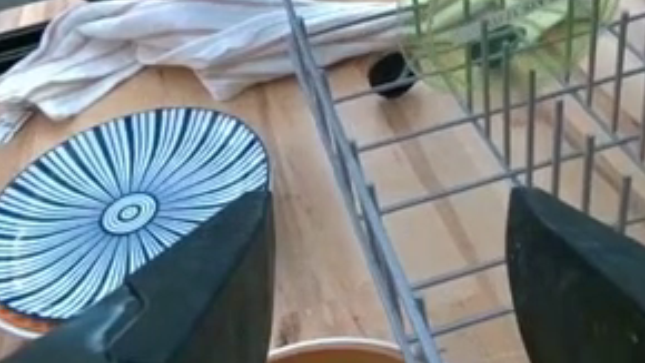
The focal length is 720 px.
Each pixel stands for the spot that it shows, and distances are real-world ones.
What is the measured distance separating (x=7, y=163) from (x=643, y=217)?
20.98 inches

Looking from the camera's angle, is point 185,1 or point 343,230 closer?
point 343,230

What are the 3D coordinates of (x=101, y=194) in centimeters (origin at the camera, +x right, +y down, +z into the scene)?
(-16.9, 0.9, 55.9)

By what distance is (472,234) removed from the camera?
0.493 m

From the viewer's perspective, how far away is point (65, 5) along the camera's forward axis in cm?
86.1

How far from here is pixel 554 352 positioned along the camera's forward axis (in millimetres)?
93

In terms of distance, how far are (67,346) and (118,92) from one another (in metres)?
0.685

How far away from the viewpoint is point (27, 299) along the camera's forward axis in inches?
18.70

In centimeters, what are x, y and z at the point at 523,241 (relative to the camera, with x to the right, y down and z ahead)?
(2.8, 0.8, 10.1)

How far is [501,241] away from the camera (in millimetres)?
485

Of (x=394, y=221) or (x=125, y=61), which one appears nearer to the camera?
(x=394, y=221)

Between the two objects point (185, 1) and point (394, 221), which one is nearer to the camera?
point (394, 221)

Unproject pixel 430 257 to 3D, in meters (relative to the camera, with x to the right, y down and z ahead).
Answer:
(0.072, 0.049, 0.486)

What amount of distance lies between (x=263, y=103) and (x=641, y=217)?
0.336m

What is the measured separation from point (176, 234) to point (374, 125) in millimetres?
193

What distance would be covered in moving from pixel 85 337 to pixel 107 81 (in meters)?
0.702

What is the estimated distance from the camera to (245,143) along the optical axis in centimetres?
55.4

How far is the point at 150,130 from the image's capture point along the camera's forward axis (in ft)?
1.960

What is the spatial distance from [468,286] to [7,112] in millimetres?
498

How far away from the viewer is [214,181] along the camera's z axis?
53.8 centimetres

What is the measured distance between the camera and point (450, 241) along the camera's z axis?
493 mm
